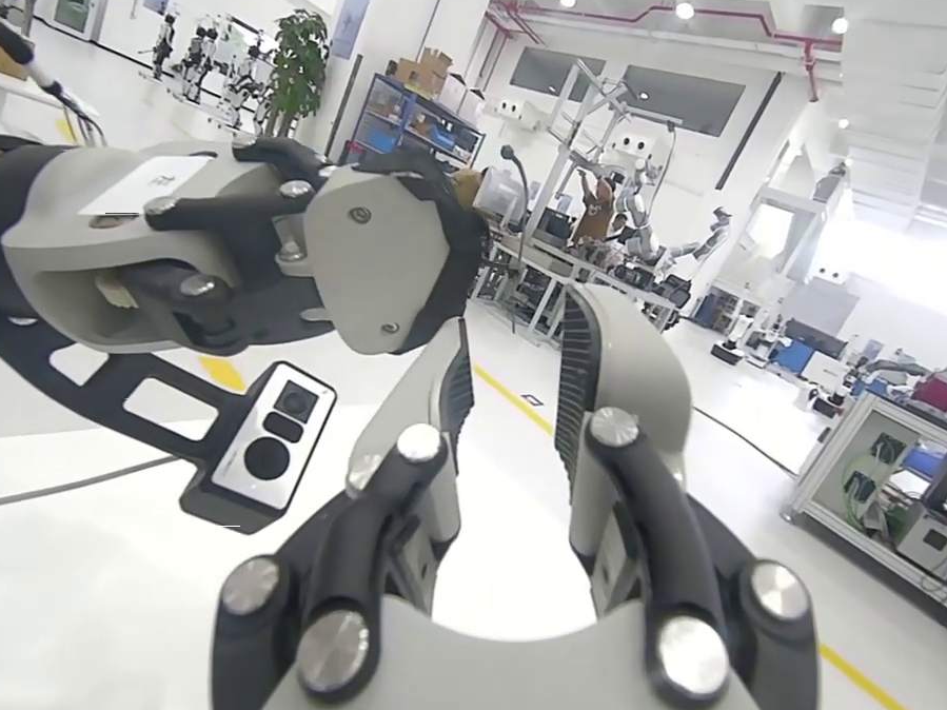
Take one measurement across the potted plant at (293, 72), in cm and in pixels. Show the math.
True size ~ 54.4 cm
Edge pixels: (273, 70), (324, 76)
Size in the image = sqrt((324 - 273)**2 + (76 - 70)**2) = 51 px
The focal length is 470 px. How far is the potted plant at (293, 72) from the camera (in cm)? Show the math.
Distance = focal length * true size / size in the image = 470 * 54.4 / 51 = 501.3 cm
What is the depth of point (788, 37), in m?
5.221
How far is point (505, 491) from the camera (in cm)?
66.9
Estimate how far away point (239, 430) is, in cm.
20.1
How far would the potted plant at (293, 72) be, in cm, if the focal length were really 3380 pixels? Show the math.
Distance = focal length * true size / size in the image = 3380 * 54.4 / 51 = 3605.3 cm
